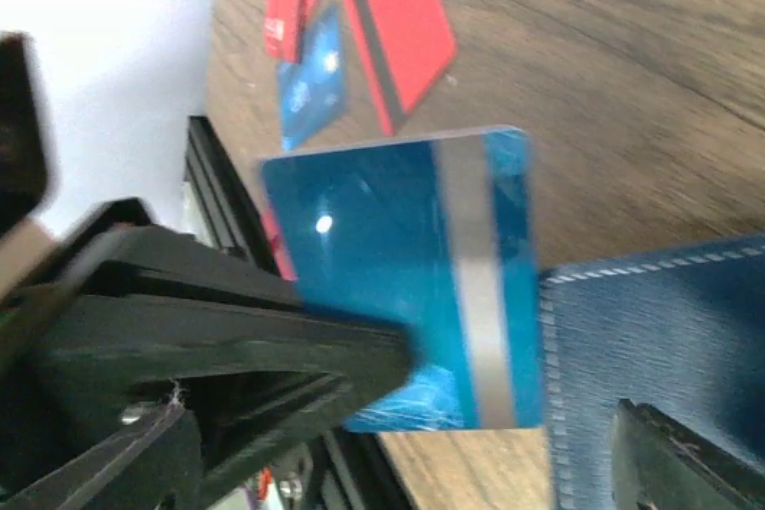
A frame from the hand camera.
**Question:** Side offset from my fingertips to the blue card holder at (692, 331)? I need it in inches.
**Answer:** right: 2.2

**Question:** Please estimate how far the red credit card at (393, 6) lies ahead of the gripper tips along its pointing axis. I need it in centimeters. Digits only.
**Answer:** 16.5

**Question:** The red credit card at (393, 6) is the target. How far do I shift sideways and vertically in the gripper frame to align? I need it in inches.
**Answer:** left: 0.2; up: 2.3

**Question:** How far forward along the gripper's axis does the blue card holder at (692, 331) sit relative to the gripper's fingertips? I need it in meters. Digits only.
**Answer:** 0.020

